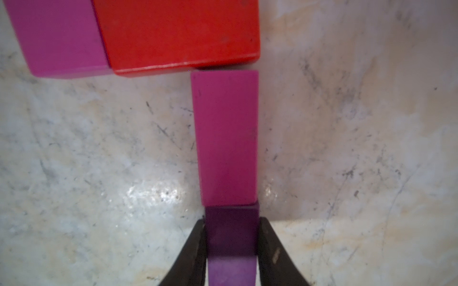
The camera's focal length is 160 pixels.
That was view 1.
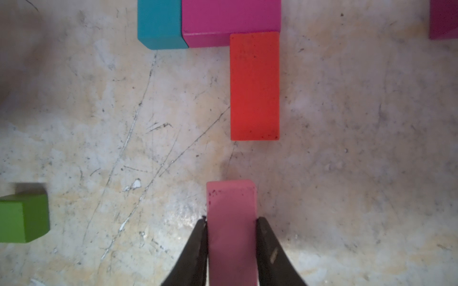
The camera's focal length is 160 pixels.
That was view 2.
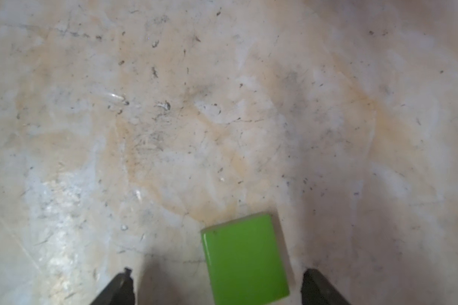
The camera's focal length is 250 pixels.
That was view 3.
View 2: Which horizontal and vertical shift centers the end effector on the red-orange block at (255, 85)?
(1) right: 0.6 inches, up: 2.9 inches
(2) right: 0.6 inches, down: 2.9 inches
1

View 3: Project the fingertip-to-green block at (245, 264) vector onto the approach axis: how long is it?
0.3 inches

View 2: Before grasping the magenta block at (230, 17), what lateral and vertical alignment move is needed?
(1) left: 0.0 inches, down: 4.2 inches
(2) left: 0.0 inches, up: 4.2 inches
2

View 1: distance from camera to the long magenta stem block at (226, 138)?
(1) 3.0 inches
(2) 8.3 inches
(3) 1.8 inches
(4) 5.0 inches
1

